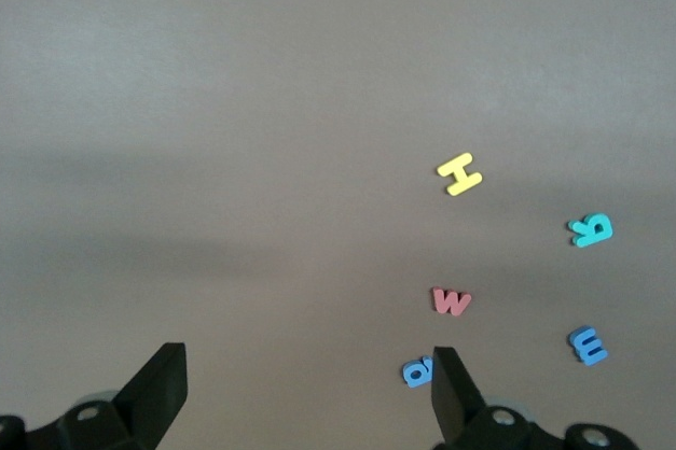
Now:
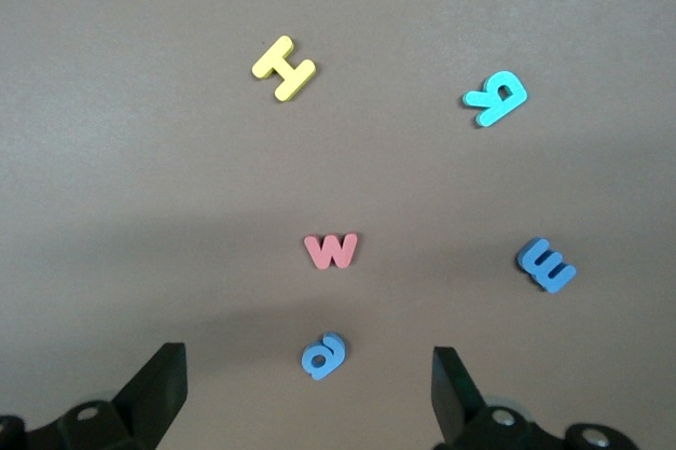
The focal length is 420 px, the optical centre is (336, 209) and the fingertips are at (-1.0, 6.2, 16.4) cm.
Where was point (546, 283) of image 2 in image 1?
[585, 358]
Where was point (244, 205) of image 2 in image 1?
[400, 255]
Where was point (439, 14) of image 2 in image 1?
[572, 165]
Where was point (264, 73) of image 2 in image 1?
[446, 173]
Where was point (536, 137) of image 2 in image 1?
[609, 261]
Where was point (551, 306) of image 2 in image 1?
[582, 373]
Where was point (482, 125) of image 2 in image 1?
[576, 245]
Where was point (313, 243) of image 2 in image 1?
[439, 293]
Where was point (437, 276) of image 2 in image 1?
[513, 335]
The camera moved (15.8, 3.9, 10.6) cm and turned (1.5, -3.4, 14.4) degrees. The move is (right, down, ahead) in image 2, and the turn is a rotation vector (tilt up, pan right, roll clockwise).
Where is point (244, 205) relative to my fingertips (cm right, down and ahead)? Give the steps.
In image 1: (400, 255)
Lens distortion: small
With the camera's turn undone = (400, 255) rotated by (-1.5, 3.4, -14.4) degrees = (437, 246)
Parallax in x = 437 − 244 = 193 px
Pixels from centre = 437 − 336 = 101 px
Depth = (focal length × move right − pixels from centre × move ahead) ÷ parallax = (420 × 15.8 − 101 × 10.6) ÷ 193 = (6636 − 1070.6) ÷ 193 = 5565.4 ÷ 193 = 28.8 cm
Right of the camera = (x − centre x) × depth ÷ focal length = (244 − 336) × 28.8 ÷ 420 = -6.3 cm
Down from the camera = (y − centre y) × depth ÷ focal length = (205 − 209) × 28.8 ÷ 420 = -0.3 cm
From the fingertips = (right, down, depth) − fingertips = (-6.3, -0.3, 28.8) − (-1.0, 6.2, 16.4) = (-5.3, -6.5, 12.4) cm
If I closed now, would that point be between the fingertips? no
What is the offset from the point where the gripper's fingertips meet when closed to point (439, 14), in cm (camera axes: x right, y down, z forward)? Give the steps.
In image 1: (572, 165)
Lens distortion: small
With the camera's turn undone = (572, 165) rotated by (-1.5, 3.4, -14.4) degrees = (587, 112)
Parallax in x = 587 − 439 = 148 px
Pixels from centre = 587 − 336 = 251 px
Depth = (focal length × move right − pixels from centre × move ahead) ÷ parallax = (420 × 15.8 − 251 × 10.6) ÷ 148 = (6636 − 2660.6) ÷ 148 = 3975.4 ÷ 148 = 26.9 cm
Right of the camera ≈ 6.7 cm
Down from the camera ≈ -12.6 cm
From the fingertips = (right, down, depth) − fingertips = (6.7, -12.6, 26.9) − (-1.0, 6.2, 16.4) = (7.7, -18.8, 10.5) cm
If I closed now, would that point be between the fingertips? no
